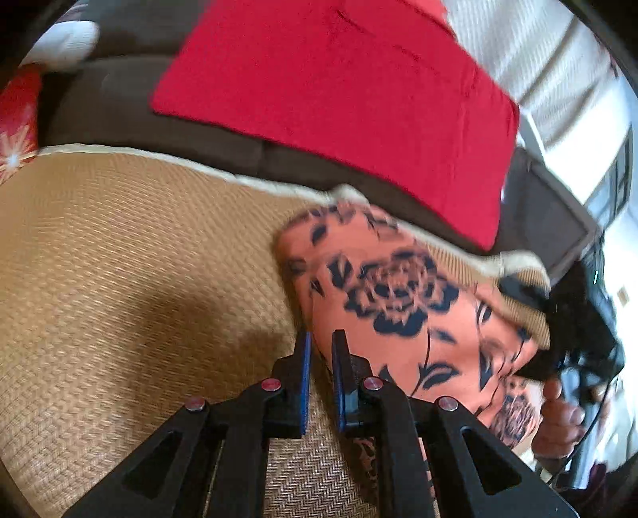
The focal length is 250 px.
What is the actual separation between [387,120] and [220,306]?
0.374 metres

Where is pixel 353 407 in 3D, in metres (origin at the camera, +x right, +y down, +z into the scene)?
(0.012, 0.045, 0.071)

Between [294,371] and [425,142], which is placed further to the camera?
[425,142]

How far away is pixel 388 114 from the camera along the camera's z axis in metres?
0.332

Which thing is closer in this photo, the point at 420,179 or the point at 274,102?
the point at 274,102

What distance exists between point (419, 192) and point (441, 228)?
120mm

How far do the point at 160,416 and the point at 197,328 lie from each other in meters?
0.082

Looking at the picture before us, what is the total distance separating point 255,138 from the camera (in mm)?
304

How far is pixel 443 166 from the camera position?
1.371 feet

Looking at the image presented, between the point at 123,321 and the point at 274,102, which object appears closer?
the point at 123,321

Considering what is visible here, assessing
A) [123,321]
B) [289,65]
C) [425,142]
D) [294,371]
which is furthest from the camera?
[425,142]

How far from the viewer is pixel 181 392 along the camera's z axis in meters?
0.147

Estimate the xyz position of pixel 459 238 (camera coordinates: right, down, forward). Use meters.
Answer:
(0.357, -0.085, 0.528)

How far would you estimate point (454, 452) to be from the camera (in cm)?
4.4

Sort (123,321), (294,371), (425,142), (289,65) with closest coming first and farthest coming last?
(294,371), (123,321), (289,65), (425,142)

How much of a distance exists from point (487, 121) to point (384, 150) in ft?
1.228

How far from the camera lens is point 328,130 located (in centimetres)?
32.1

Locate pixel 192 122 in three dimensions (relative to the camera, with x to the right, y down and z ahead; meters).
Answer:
(-0.175, -0.212, 0.263)

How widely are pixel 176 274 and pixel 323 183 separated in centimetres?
26.0

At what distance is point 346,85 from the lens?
0.294 m

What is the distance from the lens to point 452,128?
15.17 inches

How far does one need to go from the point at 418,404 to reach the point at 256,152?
0.354 m

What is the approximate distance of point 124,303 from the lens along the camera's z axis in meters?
0.162
